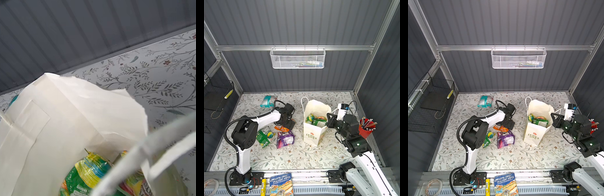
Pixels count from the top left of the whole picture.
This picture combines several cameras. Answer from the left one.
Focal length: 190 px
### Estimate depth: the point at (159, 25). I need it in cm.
58.2

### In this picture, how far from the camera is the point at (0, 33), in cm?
63.8

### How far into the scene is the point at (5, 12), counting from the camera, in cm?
57.9

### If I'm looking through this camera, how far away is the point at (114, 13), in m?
0.562

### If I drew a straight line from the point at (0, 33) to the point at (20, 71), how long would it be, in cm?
17.1

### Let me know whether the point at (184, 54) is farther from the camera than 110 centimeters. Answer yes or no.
no

